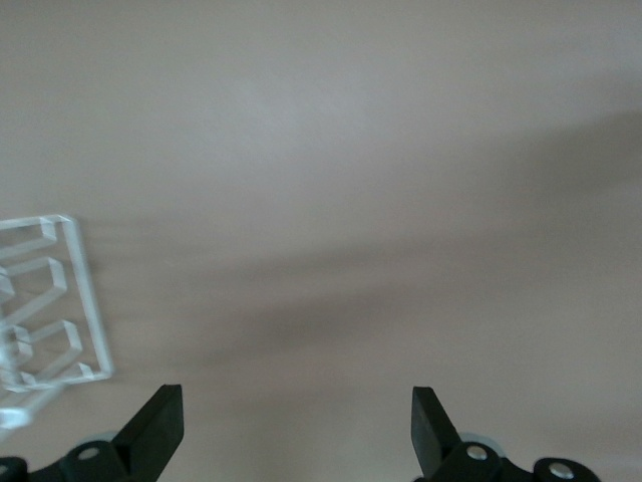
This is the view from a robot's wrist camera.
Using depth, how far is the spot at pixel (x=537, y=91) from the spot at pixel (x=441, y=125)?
0.134 meters

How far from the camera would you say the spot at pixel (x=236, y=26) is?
0.474 meters

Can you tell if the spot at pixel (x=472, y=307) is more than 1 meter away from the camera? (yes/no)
no

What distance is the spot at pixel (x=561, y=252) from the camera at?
0.551 meters

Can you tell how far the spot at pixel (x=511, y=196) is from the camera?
0.532 meters

